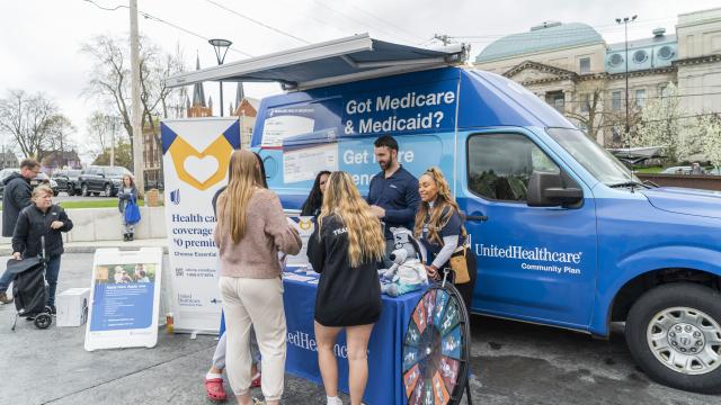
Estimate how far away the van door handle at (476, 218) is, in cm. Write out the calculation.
Endpoints: (465, 218), (487, 218)
True size ≈ 20.3 cm
Apparent size = 487 - 465 = 22 px
Focal length ≈ 490 px
Depth = focal length * true size / apparent size = 490 * 20.3 / 22 = 452.1 cm
